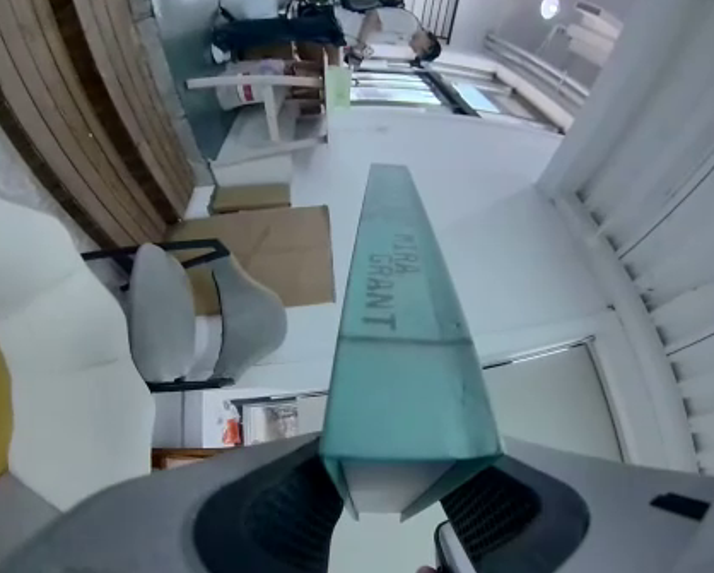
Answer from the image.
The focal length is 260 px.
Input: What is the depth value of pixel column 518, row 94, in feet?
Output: 12.6 feet
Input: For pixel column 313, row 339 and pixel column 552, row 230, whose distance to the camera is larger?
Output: Pixel column 552, row 230
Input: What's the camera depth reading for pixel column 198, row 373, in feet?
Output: 3.3 feet
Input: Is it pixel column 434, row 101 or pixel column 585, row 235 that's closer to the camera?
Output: Pixel column 585, row 235
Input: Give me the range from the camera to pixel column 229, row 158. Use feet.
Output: 4.8 feet
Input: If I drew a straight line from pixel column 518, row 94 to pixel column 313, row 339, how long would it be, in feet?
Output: 19.3 feet
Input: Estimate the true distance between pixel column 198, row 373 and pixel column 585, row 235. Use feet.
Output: 7.7 feet
